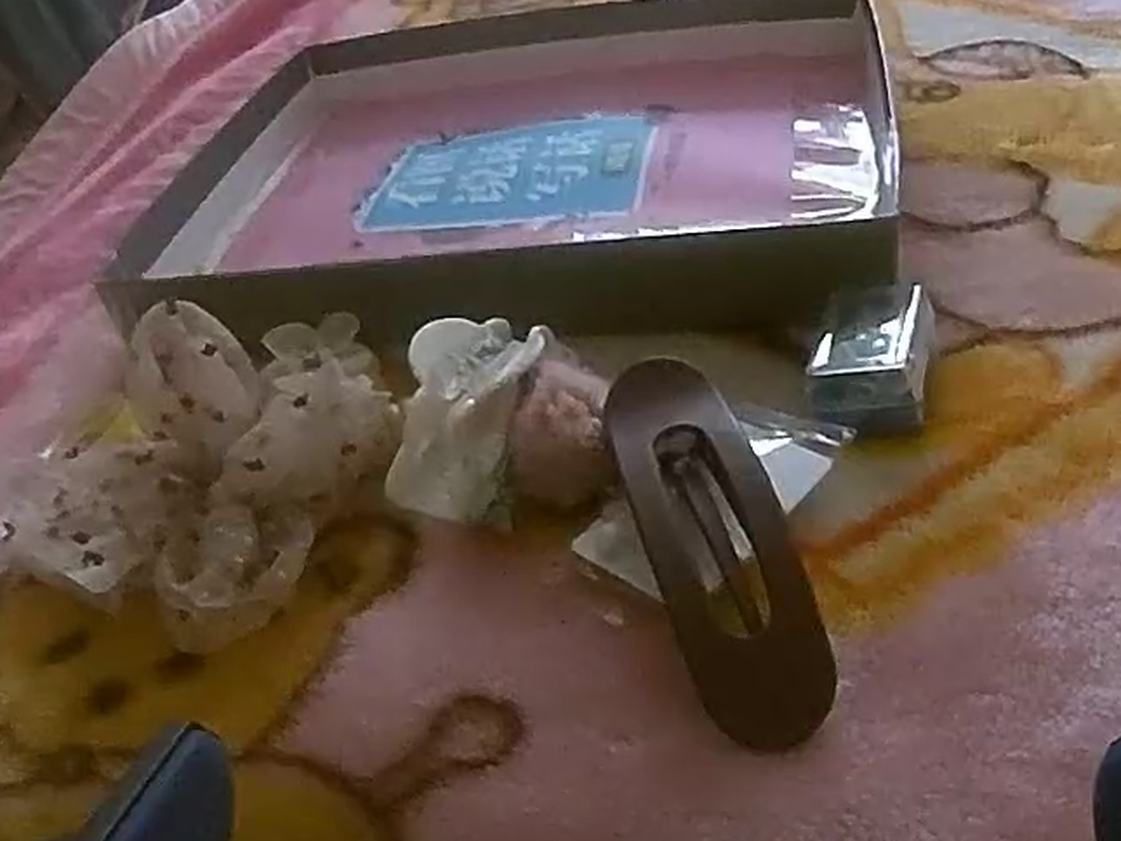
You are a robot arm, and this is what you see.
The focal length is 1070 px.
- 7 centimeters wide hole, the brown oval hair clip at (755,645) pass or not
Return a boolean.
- true
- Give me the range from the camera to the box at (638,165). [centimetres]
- The distance between the camera and the box at (638,165) comes out to 43.3 centimeters.
